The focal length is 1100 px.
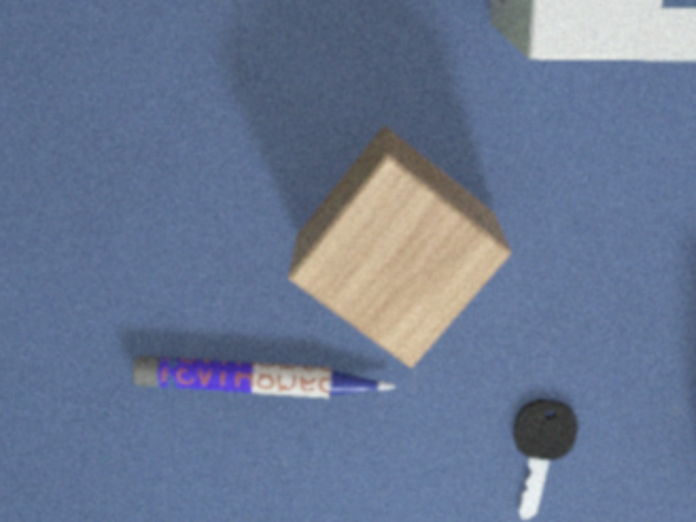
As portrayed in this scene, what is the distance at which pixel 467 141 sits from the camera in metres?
0.370

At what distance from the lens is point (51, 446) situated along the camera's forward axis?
1.332 ft

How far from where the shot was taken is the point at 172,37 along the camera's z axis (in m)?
0.362

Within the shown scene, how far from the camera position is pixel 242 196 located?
37.7 centimetres

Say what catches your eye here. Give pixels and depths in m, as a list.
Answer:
- block (397, 247): 0.331 m
- pen (247, 376): 0.386 m
- key (542, 444): 0.400 m

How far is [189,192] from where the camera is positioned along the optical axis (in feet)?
1.236

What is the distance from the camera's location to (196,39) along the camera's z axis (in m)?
0.362
